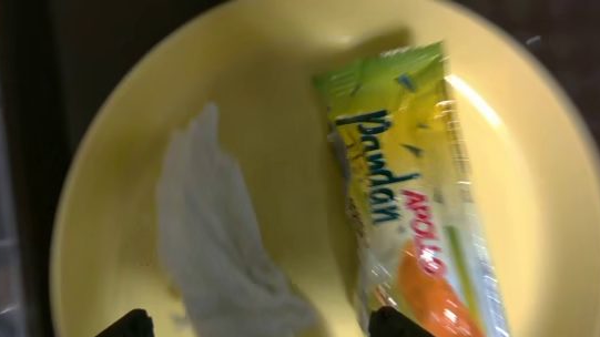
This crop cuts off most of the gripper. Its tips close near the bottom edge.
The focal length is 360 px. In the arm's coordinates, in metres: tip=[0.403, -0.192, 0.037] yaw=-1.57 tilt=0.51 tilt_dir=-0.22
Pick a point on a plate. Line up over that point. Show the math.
Plate: at (240, 60)
Going straight down, the gripper lands at: (245, 301)
Error right in the image ~ -0.003 m
Error up in the image ~ 0.082 m
Image right, in the arm's axes = (cos(yaw), sin(yaw)) = (cos(-1.57), sin(-1.57)) = (0.001, -1.000)
Image up, in the arm's axes = (-sin(yaw), cos(yaw)) = (1.000, 0.001)
Move = error right * image right + error up * image up = -0.003 * (0.001, -1.000) + 0.082 * (1.000, 0.001) = (0.082, 0.003) m
Goal = tip + move = (0.403, -0.192) + (0.082, 0.003) = (0.485, -0.189) m
Length of the move = sqrt(0.082**2 + 0.003**2) = 0.082 m
Lined up to begin with (within 0.02 m)? 0.082 >= 0.02, so no
